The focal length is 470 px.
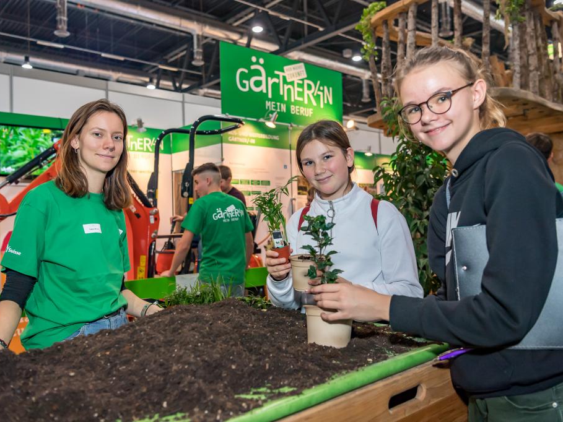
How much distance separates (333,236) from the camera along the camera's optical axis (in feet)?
6.04

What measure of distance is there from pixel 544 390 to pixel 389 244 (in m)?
0.86

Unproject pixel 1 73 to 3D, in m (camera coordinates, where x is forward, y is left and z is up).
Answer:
(6.86, 4.05, 1.98)

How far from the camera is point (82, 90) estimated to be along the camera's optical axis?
7730mm

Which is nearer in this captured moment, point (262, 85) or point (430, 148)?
point (430, 148)

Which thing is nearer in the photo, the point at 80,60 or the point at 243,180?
the point at 243,180

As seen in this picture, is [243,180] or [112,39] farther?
[112,39]

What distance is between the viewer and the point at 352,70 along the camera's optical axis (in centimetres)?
1243

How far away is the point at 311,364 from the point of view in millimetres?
1164

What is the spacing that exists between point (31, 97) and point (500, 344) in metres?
7.80

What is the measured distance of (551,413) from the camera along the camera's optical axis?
0.96 m

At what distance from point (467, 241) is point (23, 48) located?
13.7 m

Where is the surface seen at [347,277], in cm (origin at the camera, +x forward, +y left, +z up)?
(179, -25, -25)

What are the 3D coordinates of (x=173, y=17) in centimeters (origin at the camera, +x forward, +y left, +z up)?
(901, 207, 370)

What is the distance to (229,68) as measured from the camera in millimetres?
5266

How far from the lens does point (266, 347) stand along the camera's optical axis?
1.26 metres

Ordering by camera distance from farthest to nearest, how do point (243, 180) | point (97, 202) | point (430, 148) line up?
point (243, 180), point (430, 148), point (97, 202)

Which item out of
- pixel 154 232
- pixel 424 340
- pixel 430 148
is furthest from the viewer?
pixel 154 232

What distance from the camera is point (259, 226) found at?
25.7 feet

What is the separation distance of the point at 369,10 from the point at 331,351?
5537 millimetres

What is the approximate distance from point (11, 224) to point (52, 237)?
577cm

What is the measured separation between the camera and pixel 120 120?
70.5 inches

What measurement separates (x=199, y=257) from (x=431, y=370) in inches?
163
